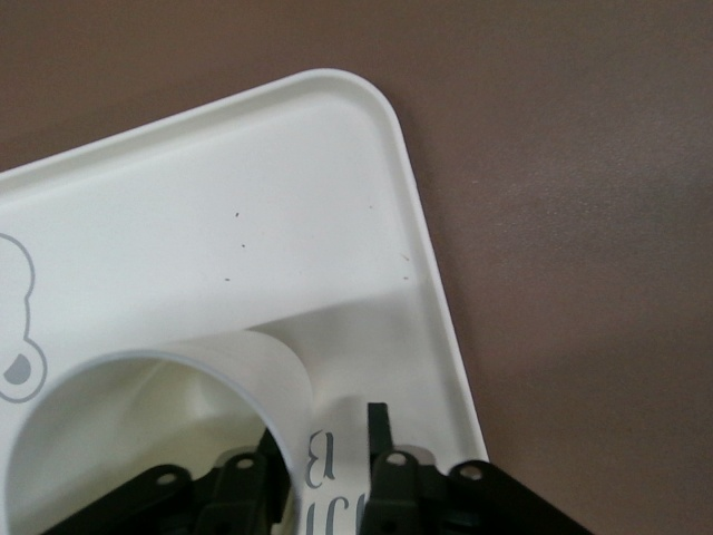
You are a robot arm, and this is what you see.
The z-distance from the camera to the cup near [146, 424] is 16.4 cm.
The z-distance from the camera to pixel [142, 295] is 19.8 cm.
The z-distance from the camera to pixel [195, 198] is 19.4 cm.
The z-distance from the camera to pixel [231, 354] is 14.5 cm.
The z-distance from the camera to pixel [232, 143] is 19.2 cm.
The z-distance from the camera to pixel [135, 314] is 19.9 cm.
